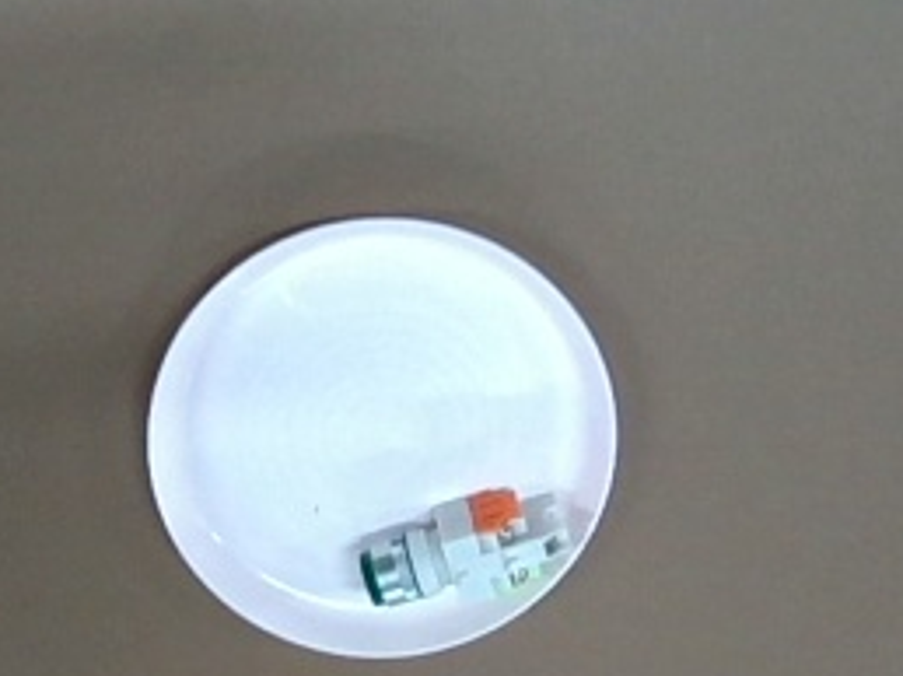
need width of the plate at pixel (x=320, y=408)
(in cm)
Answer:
I'd say 18.7 cm.
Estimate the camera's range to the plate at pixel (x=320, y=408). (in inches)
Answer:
The camera is 21.4 in from the plate at pixel (x=320, y=408).
